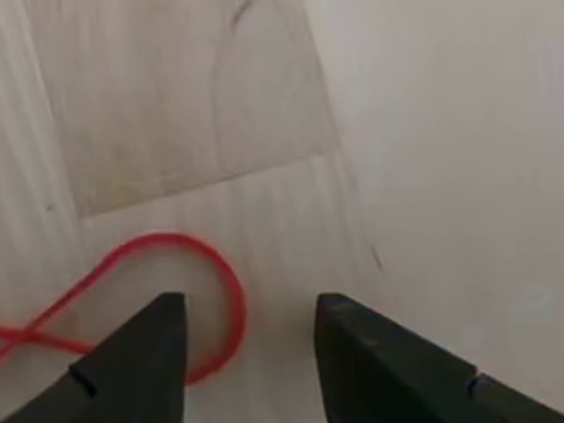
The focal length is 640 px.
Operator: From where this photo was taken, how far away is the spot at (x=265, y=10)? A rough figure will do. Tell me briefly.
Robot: The depth is 11 cm.
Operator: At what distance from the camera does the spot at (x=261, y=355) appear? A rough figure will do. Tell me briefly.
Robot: That's 11 cm.
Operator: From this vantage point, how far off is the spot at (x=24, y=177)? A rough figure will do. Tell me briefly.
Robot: I'd estimate 11 cm.
